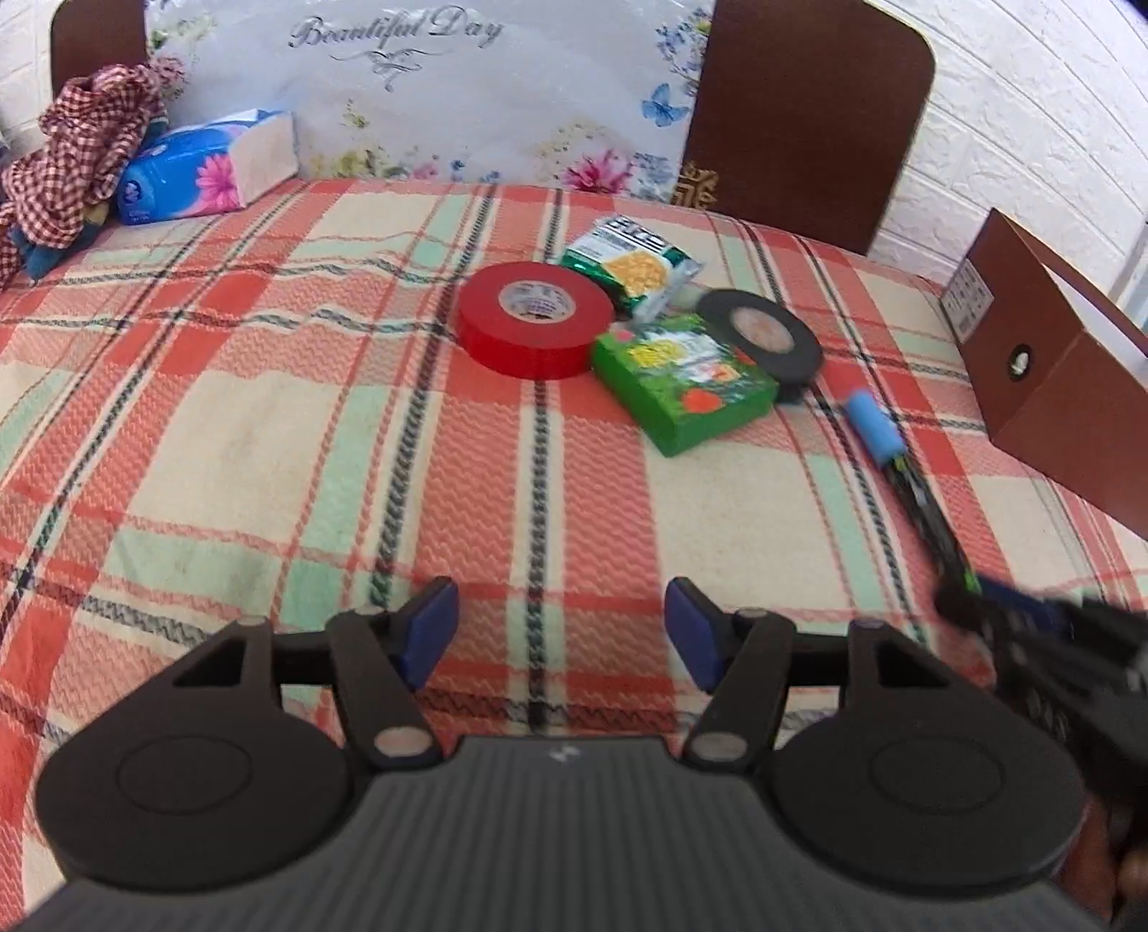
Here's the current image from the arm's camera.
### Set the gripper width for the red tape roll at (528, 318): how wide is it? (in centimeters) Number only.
6.6

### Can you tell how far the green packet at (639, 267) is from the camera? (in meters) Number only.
0.264

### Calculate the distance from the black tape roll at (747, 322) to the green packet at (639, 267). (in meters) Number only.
0.064

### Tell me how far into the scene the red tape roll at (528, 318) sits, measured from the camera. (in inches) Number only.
9.3

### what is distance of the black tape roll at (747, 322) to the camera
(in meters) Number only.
0.267

